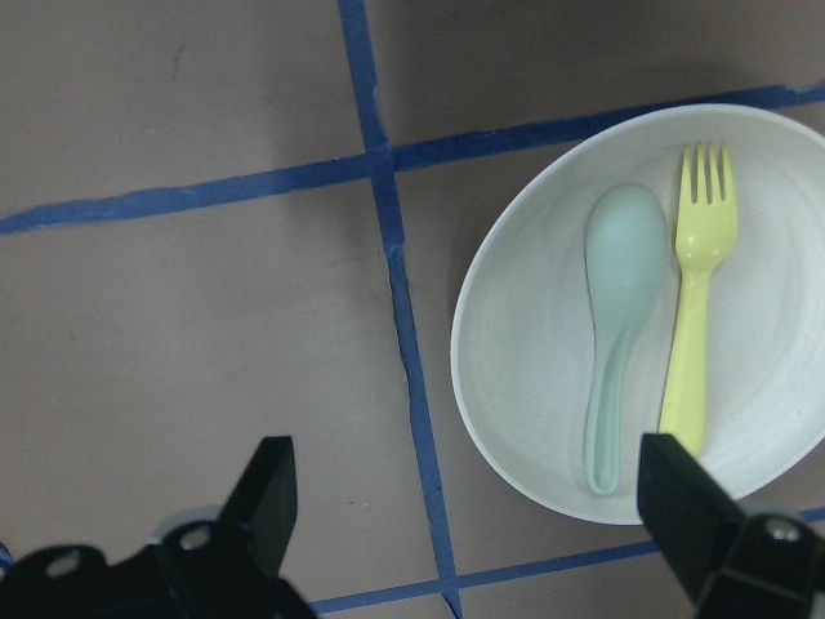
offset from gripper axis to the plate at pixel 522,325: right by 1.3 in and up by 0.1 in
the fork left-right relation to gripper: right
Wrist-cam up/down from the gripper's centerline toward the fork: up
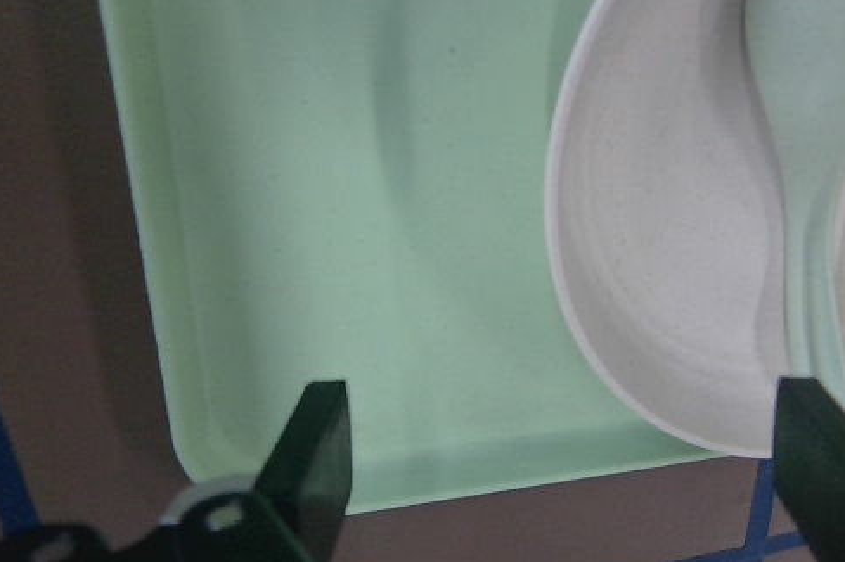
offset from gripper axis to the plate at pixel 664,175: right by 1.3 in and up by 1.4 in
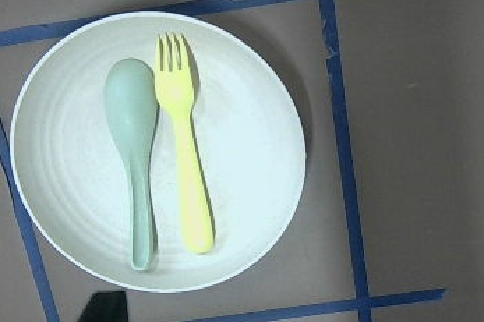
offset from gripper axis to the fork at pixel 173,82: left by 3.4 in and up by 0.9 in
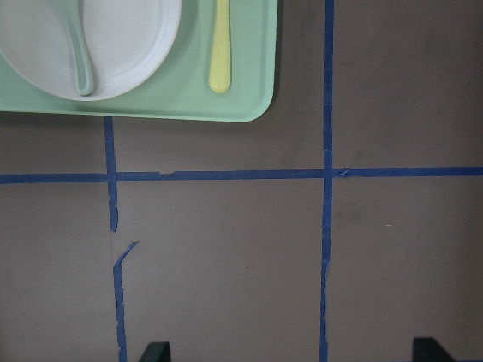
offset from gripper axis to the plate at pixel 129,33: left by 6.0 in and up by 8.4 in
